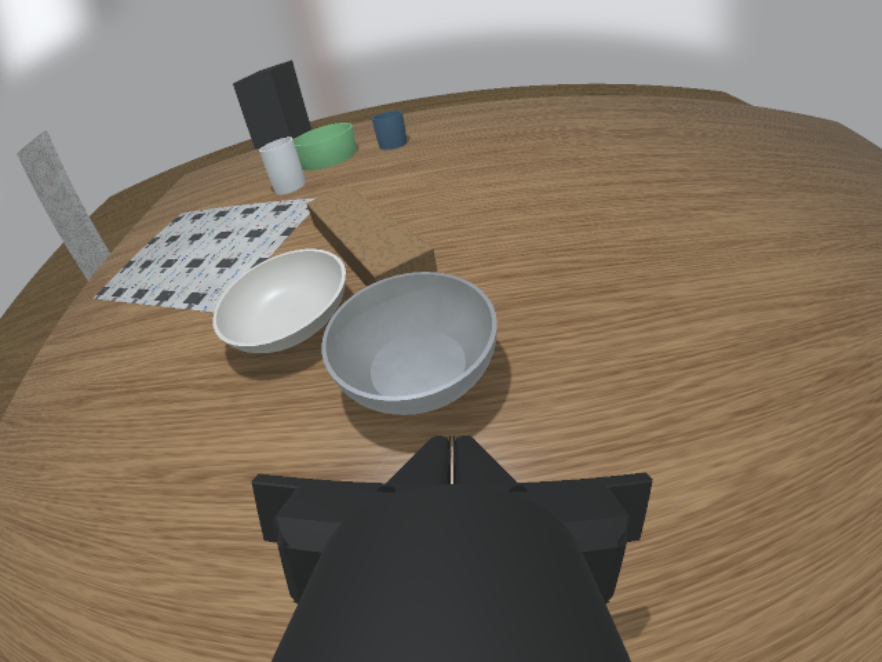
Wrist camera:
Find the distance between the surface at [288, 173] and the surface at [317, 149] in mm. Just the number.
68
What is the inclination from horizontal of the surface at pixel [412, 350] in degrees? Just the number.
0
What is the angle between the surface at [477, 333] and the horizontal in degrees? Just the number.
54
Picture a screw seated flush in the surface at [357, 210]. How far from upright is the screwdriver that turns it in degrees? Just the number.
0
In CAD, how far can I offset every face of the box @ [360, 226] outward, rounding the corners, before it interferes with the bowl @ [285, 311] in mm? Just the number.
11
